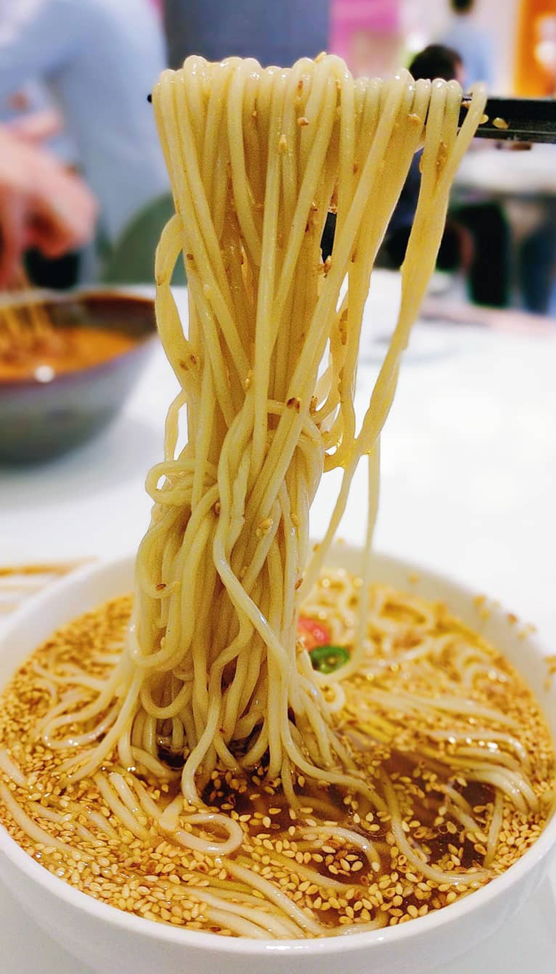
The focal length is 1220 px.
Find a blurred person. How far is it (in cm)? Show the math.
Position in the image: (463, 221)
Opposite edges: (420, 52), (478, 303)
Apparent size = √((478 − 420)² + (303 − 52)²) = 258 px
Real size ≈ 94.3 cm
Depth = focal length × real size / apparent size = 1220 × 94.3 / 258 = 445.9 cm
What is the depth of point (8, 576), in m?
2.413
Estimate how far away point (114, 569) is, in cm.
223.2
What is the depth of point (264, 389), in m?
1.918
